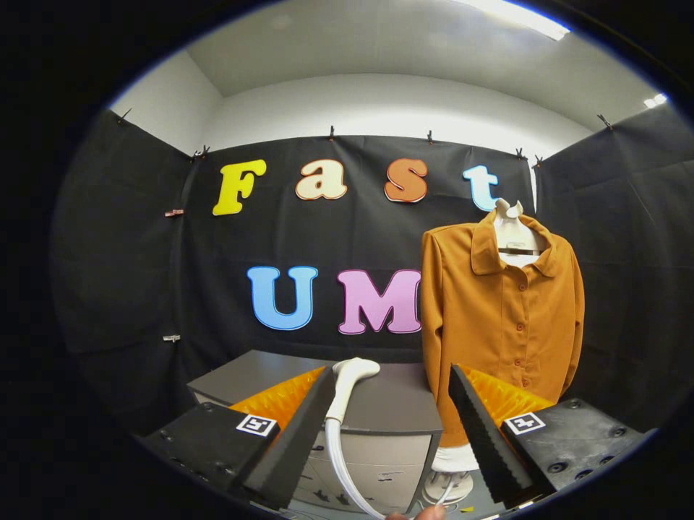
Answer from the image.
Q1. Depth reading at the orange shirt seen at 501,318?
A1. 0.415 meters

Q2. Seen from the camera, which is farther off, the white mannequin seen at 513,230 or the grey desk seen at 395,404?
A2. The white mannequin

Q3. I want to know how far the garment steamer seen at 348,383 is from the camera.
A3. 0.430 meters

Q4. between point 575,267 and point 412,92 which is further from camera
A4. Point 412,92

